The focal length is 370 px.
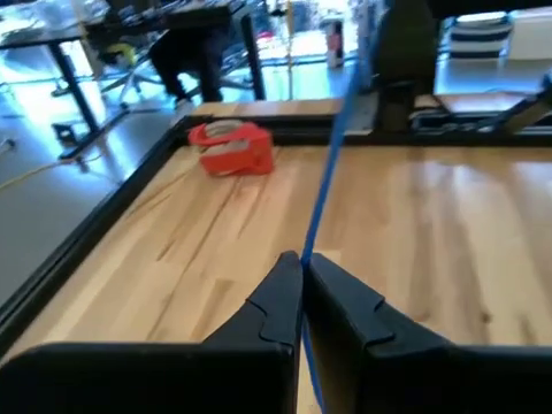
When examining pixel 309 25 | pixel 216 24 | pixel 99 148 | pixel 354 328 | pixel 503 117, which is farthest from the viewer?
pixel 309 25

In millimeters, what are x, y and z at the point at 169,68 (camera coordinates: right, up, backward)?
(-768, 996, -2649)

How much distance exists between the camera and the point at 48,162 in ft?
9.19

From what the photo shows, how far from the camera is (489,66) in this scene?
2807mm

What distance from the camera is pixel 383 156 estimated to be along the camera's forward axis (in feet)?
1.81

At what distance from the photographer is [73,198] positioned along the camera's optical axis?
2332 mm

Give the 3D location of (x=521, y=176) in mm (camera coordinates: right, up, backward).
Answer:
(305, 38, -473)

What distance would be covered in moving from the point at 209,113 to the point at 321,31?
10.048 ft

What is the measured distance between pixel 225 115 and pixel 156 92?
3137 millimetres

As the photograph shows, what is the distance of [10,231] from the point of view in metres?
2.13

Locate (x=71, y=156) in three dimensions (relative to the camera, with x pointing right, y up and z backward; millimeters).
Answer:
(-1585, 388, -2813)

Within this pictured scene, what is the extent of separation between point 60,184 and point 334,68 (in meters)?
2.39

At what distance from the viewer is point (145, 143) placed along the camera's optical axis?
2846 millimetres

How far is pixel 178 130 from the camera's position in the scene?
2.290ft

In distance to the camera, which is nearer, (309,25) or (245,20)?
(245,20)

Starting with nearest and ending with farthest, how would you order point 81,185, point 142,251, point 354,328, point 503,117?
1. point 354,328
2. point 142,251
3. point 503,117
4. point 81,185

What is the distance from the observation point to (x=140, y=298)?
399 mm

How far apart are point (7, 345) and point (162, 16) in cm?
202.8

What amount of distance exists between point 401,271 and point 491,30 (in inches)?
122.95

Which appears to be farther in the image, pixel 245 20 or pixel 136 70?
pixel 136 70

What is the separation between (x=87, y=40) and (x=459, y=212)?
2414 millimetres

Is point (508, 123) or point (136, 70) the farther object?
point (136, 70)

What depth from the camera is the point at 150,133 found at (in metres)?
2.97
